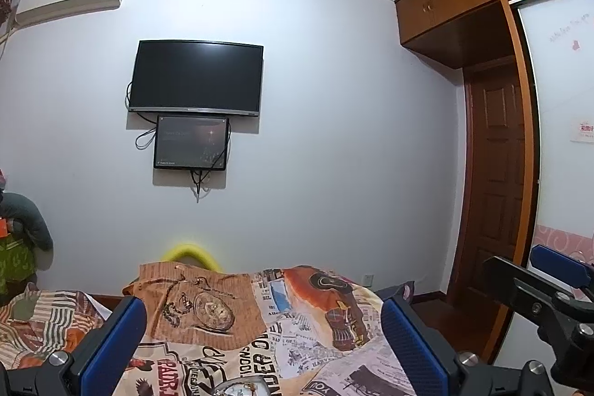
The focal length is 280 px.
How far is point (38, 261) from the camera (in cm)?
137.6
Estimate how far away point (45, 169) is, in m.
1.315
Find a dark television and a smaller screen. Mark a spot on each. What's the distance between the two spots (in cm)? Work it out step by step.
Dark television: at (197, 77), depth ≈ 137.1 cm
Smaller screen: at (191, 142), depth ≈ 142.3 cm
Gap across the image ≈ 36.9 cm
Depth gap = 142.3 - 137.1 = 5.2 cm
Straight-line distance = sqrt(gap across the image^2 + depth gap^2) = sqrt(36.9^2 + 5.2^2) = 37.3 cm
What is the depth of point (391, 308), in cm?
11.7
